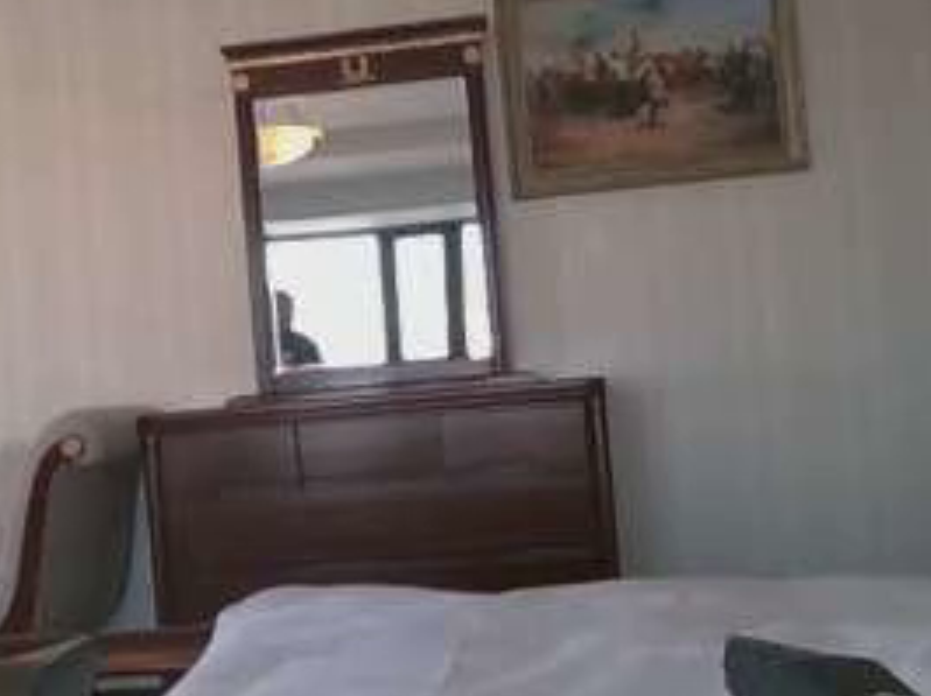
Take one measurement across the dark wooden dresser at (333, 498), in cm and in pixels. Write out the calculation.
Physical size ≈ 112.4 cm
Edge pixels: (151, 518), (607, 469)
Size in the image = √((607 − 151)² + (518 − 469)²) = 459 px
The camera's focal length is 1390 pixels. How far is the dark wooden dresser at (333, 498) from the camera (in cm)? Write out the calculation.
Distance from the camera = focal length × physical size / size in the image = 1390 × 112.4 / 459 = 340.4 cm
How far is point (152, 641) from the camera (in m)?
1.89
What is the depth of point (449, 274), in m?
3.79
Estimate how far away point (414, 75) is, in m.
3.79
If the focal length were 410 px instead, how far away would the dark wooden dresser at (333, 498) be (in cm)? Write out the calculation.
Distance from the camera = focal length × physical size / size in the image = 410 × 112.4 / 459 = 100.4 cm
